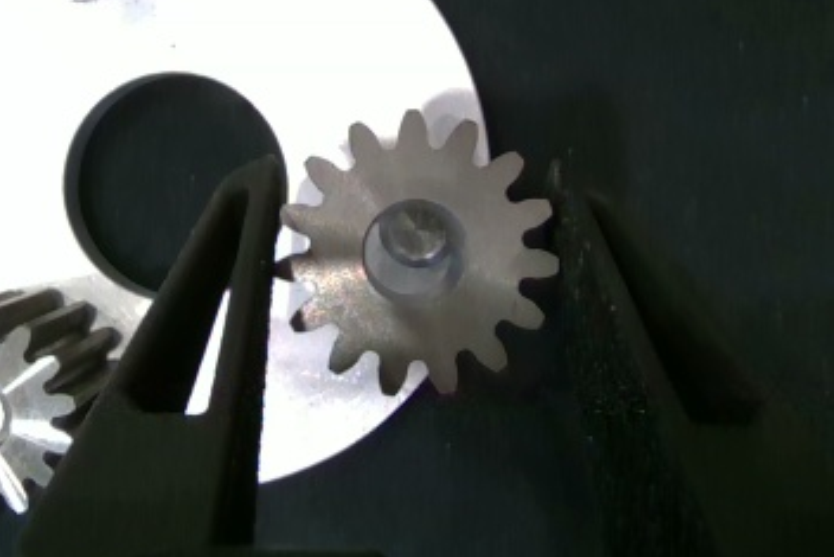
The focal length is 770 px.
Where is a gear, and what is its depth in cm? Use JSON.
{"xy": [418, 261], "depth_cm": 12.0}
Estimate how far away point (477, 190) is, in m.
0.120
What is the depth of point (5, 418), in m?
0.145
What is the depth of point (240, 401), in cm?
7.9
